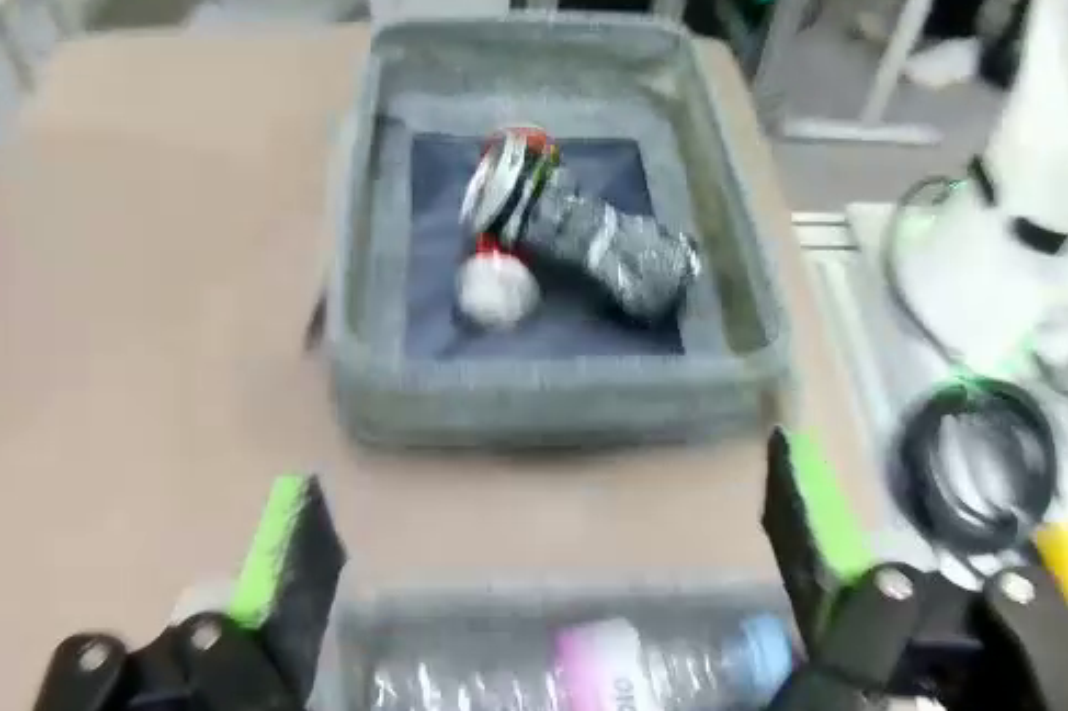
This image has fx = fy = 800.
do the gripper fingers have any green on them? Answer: Yes, both fingers have bright green on them.
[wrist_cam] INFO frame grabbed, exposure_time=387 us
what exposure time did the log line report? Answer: It reported an exposure time of 387 us.
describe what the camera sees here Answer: A blurry view past two black and green gripper fingers of a tan table with a grey-green bin holding a few crumpled or shiny items, a clear bottle lying in the foreground, and a white machine and a coiled black cable off to the right.
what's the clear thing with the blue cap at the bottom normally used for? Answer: It's a plastic bottle, normally used for holding drinks like water.
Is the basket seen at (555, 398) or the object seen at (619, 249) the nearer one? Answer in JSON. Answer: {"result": "basket"}
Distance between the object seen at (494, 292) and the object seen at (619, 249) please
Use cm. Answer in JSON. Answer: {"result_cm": 7.5}
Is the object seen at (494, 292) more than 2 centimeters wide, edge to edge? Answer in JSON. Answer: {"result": true}
